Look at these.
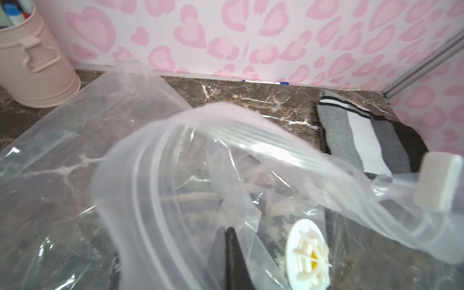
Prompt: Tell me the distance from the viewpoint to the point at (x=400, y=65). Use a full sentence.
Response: Along the camera's viewing axis, the point at (x=400, y=65) is 52.0 centimetres out.

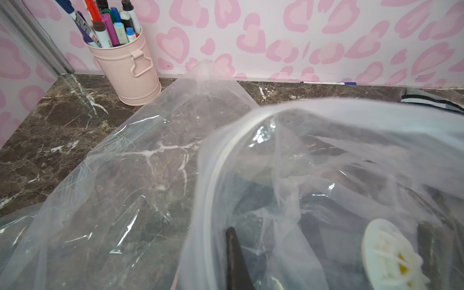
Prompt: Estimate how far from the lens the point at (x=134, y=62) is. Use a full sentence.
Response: Measured from the camera, the point at (x=134, y=62) is 28.1 centimetres away.

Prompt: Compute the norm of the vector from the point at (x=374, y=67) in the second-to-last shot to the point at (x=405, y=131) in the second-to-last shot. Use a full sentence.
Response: Taking depth into account, the point at (x=374, y=67) in the second-to-last shot and the point at (x=405, y=131) in the second-to-last shot are 20.4 centimetres apart.

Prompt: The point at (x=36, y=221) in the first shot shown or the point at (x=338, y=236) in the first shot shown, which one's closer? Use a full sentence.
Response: The nearer to the camera, of the point at (x=338, y=236) in the first shot shown and the point at (x=36, y=221) in the first shot shown, is the point at (x=36, y=221) in the first shot shown.

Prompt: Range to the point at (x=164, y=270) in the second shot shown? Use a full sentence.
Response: By my estimate, the point at (x=164, y=270) in the second shot shown is 20.8 centimetres from the camera.

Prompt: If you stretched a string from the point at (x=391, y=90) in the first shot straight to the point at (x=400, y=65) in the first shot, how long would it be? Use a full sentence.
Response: As the crow flies, the point at (x=391, y=90) in the first shot to the point at (x=400, y=65) in the first shot is 10.5 centimetres.

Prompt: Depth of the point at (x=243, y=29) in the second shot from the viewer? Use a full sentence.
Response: The depth of the point at (x=243, y=29) in the second shot is 35.5 centimetres.

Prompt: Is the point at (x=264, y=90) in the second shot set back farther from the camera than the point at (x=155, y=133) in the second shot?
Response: yes

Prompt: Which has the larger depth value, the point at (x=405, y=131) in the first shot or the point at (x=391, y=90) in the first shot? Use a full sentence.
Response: Between the point at (x=391, y=90) in the first shot and the point at (x=405, y=131) in the first shot, the one that lies farther from the camera is the point at (x=391, y=90) in the first shot.

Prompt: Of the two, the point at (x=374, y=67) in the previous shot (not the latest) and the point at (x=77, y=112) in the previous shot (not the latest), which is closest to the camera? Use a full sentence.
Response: Between the point at (x=77, y=112) in the previous shot (not the latest) and the point at (x=374, y=67) in the previous shot (not the latest), the nearer to the camera turns out to be the point at (x=77, y=112) in the previous shot (not the latest).

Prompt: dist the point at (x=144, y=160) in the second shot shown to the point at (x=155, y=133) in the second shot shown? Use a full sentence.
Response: From the point at (x=144, y=160) in the second shot shown to the point at (x=155, y=133) in the second shot shown it is 5.3 centimetres.

